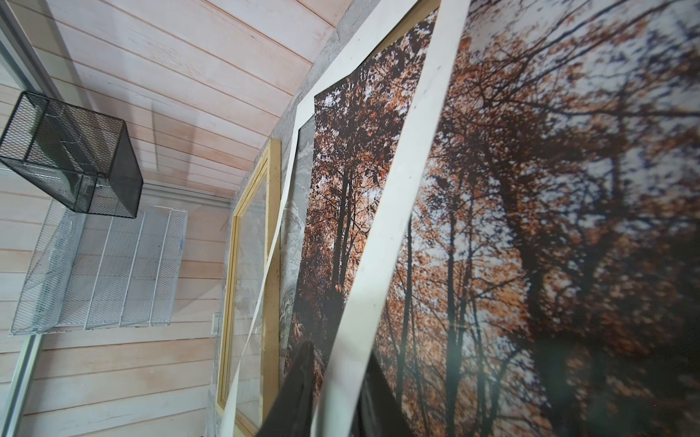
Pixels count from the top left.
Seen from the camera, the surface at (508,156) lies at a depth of 0.114 meters.
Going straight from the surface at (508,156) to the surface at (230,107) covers 0.487 meters.
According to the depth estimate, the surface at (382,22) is 0.218 meters from the camera.
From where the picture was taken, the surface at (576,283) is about 0.089 meters away.
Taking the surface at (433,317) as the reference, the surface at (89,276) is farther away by 0.569 meters.
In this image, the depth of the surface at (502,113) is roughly 0.119 meters.
